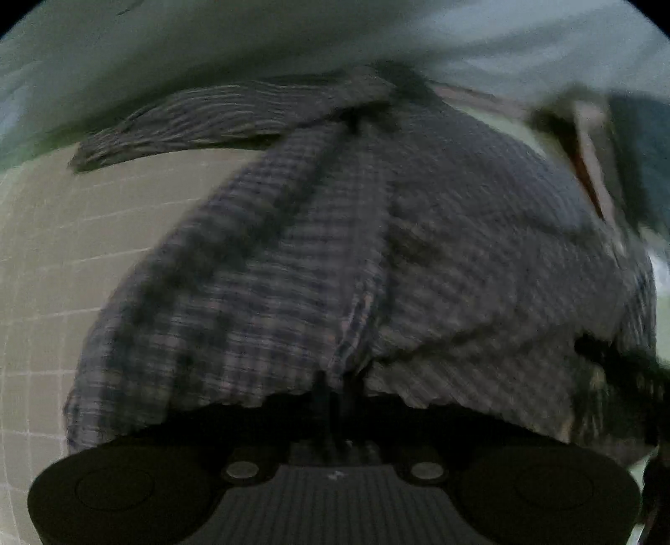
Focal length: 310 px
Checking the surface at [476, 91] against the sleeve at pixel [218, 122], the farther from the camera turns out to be the surface at [476, 91].
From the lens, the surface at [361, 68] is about 31.0 centimetres away.
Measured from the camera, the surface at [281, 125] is 26.0 centimetres away.
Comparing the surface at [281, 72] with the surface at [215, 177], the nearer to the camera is the surface at [215, 177].
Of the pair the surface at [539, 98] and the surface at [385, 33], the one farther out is the surface at [539, 98].
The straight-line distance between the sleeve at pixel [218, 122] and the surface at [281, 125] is 6.1 centimetres.
